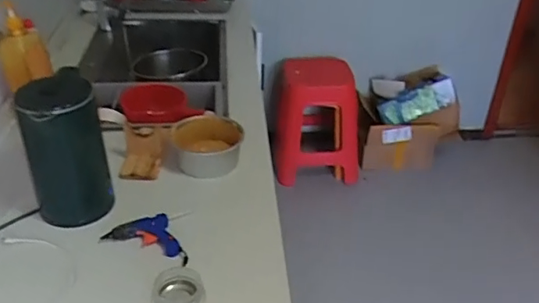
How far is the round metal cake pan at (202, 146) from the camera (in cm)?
120.2
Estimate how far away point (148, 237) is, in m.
0.985
